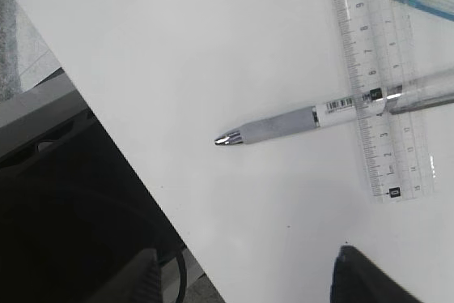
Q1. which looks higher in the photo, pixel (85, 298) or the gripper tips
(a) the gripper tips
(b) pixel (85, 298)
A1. a

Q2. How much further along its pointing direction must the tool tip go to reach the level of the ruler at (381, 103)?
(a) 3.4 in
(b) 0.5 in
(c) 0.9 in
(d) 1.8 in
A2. a

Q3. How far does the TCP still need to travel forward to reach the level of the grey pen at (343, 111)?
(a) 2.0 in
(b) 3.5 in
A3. b

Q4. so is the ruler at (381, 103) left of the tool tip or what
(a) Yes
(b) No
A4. b

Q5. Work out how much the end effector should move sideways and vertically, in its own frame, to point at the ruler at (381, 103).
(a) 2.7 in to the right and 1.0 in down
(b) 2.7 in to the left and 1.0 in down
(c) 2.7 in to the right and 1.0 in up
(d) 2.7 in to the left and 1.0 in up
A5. c

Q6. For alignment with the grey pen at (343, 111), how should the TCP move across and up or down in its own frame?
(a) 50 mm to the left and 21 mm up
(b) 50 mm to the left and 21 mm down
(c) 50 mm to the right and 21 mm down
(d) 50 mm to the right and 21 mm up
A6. d

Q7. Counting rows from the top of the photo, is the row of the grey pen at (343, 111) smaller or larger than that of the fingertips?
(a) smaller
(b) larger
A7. a

